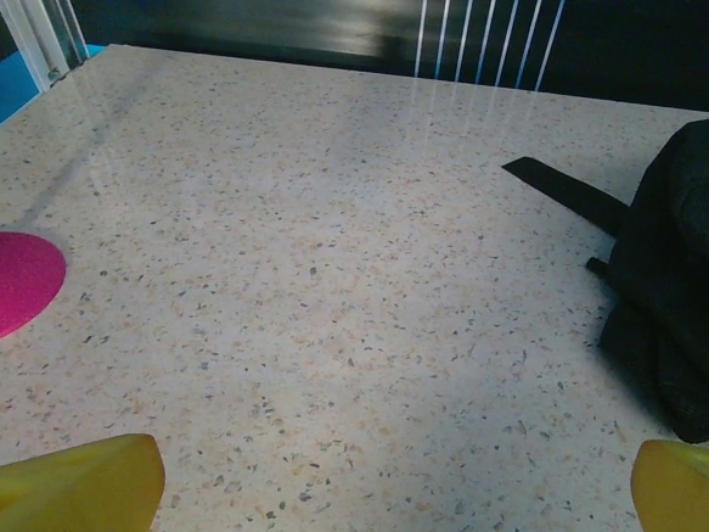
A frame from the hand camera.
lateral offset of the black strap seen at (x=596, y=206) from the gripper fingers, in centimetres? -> right: 12.4 cm
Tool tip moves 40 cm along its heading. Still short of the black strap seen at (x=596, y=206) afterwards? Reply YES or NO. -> NO
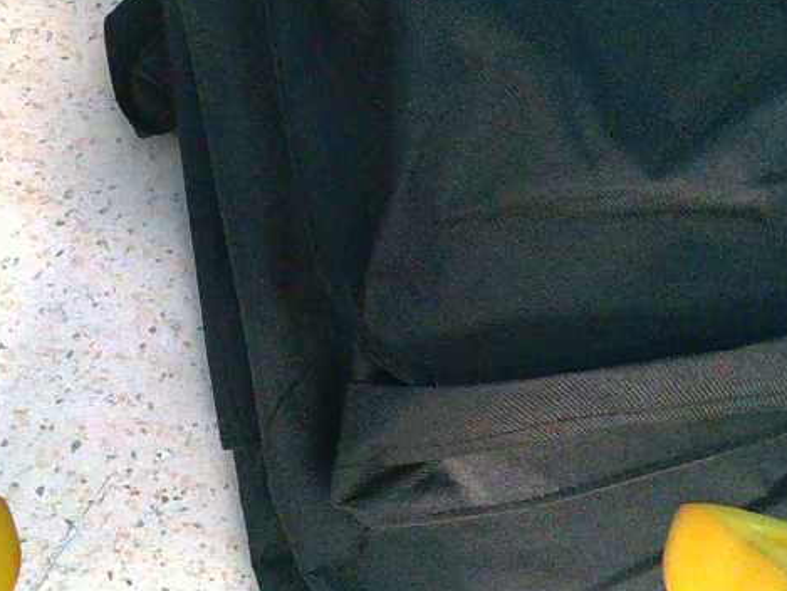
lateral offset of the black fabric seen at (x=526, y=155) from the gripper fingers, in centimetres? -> right: 5.4 cm
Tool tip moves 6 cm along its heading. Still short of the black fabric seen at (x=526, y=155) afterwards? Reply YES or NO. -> YES
